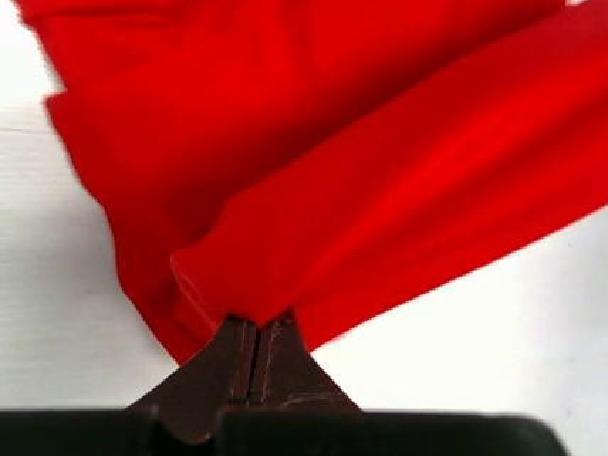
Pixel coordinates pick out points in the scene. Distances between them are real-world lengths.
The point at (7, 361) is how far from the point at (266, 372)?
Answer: Close to 209 millimetres.
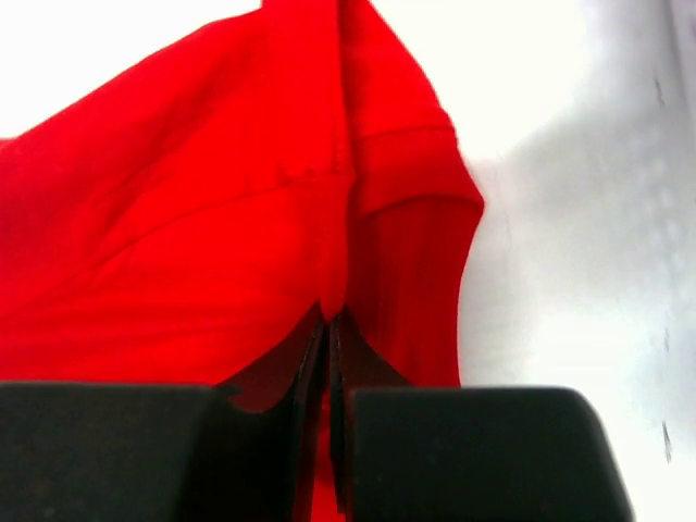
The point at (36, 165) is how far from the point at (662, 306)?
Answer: Close to 210 millimetres.
